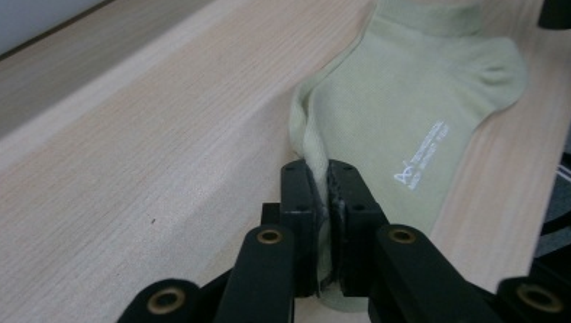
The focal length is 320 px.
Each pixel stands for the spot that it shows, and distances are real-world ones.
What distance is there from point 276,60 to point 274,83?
1.6 cm

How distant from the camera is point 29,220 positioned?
0.367 ft

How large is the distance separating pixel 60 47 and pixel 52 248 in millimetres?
94

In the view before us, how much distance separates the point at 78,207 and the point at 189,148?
4.6cm

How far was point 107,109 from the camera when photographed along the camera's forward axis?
0.137 m

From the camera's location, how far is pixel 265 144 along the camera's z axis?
144 mm

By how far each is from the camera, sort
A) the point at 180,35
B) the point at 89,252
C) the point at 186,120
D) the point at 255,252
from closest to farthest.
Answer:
the point at 255,252, the point at 89,252, the point at 186,120, the point at 180,35

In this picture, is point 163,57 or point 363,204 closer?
point 363,204

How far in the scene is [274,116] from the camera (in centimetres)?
15.1

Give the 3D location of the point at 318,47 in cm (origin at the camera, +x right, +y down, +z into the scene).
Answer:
(1.9, -6.5, 17.9)

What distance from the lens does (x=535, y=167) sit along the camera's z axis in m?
0.169

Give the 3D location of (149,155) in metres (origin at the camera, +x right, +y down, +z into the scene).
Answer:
(-0.056, -0.002, 0.131)

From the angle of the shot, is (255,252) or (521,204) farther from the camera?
(521,204)

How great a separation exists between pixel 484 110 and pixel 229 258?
0.162m

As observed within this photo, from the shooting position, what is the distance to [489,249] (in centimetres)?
14.0

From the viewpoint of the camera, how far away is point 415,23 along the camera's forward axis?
7.70 inches

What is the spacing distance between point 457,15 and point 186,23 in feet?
0.540

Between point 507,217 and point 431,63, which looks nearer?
point 507,217

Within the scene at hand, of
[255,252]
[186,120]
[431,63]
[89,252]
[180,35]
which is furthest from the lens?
[431,63]

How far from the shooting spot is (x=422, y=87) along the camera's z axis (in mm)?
180

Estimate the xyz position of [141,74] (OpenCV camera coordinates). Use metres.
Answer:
(-0.067, -0.041, 0.148)

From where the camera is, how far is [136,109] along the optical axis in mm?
140

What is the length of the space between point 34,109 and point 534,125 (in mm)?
257
